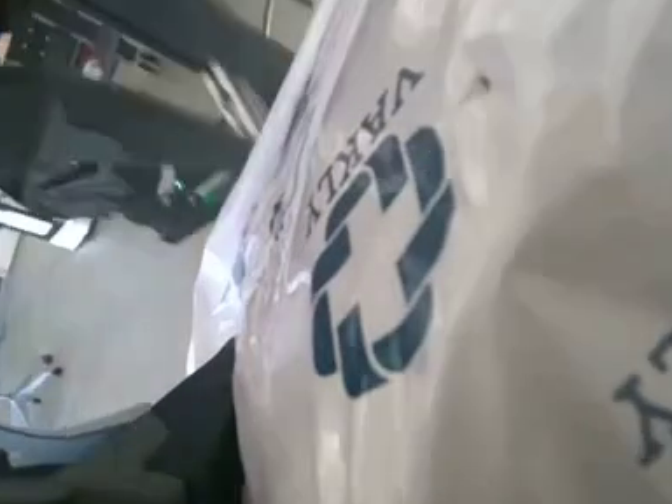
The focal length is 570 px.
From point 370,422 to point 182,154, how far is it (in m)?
0.104

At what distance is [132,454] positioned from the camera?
59 millimetres

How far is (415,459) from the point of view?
61mm

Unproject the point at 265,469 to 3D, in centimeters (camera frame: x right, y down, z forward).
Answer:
(-1.0, 2.9, 7.5)

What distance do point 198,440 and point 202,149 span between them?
10.2 cm

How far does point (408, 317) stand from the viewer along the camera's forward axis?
0.218 feet

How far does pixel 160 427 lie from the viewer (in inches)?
2.57

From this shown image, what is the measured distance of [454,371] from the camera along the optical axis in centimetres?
6.0

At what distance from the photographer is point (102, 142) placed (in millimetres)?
141

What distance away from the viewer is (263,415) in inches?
3.06

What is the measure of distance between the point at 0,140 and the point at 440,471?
0.418 ft

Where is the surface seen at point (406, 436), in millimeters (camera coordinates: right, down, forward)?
(8, 20, 62)

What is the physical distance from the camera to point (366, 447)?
0.065 metres

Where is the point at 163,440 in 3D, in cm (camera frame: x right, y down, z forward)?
(-1.9, 2.1, 6.2)

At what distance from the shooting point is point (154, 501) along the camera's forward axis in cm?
4.6
